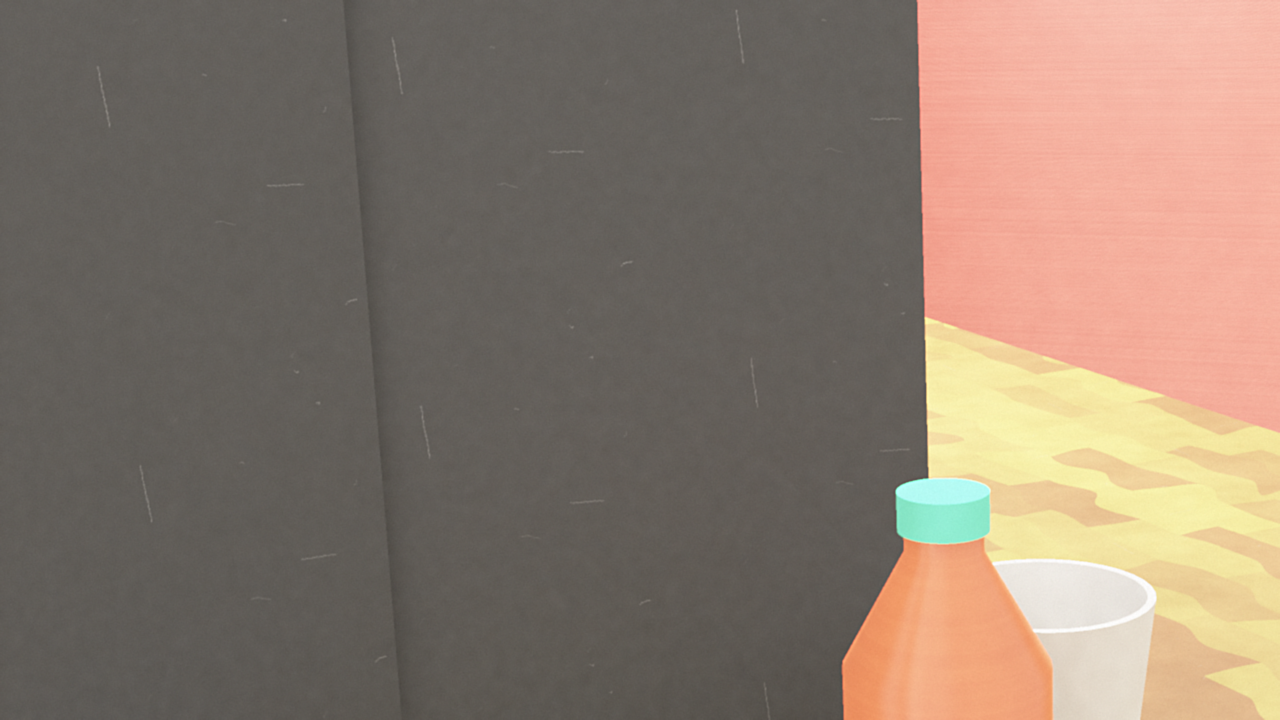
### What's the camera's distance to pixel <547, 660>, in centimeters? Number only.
80.3

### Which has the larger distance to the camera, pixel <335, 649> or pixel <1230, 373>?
pixel <1230, 373>

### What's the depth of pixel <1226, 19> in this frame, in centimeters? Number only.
375.3

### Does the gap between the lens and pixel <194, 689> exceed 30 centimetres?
Yes

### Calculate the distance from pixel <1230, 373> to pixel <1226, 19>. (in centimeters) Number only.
63.6

